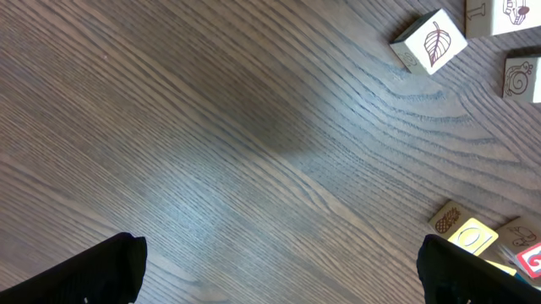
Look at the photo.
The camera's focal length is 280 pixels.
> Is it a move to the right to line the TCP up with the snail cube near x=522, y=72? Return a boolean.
true
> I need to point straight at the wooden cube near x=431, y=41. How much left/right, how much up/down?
10.5 centimeters right and 5.9 centimeters up
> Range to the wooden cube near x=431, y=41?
17.7 centimeters
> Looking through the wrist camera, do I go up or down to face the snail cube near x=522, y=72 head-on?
up
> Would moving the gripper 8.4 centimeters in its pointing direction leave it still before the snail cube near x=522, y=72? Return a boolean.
true
